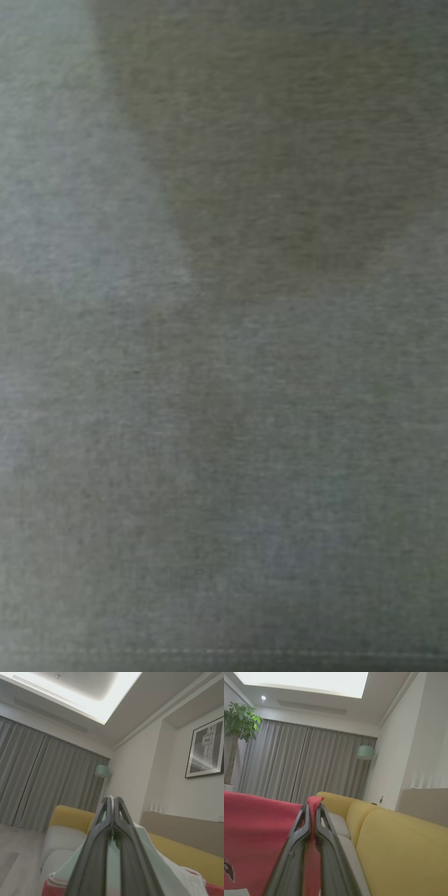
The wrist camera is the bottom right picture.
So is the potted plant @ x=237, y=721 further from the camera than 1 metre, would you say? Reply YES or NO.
YES
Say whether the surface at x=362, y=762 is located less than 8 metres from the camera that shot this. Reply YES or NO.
YES
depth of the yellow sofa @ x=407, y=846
Approximately 0.57 metres
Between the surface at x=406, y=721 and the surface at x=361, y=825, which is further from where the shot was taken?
The surface at x=406, y=721
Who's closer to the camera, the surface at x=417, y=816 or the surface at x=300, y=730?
The surface at x=417, y=816
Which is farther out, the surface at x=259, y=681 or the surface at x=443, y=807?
The surface at x=259, y=681
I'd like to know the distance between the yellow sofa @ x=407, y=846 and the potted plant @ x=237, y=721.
Approximately 3.25 metres
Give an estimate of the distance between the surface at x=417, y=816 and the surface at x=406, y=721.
Approximately 1.24 metres
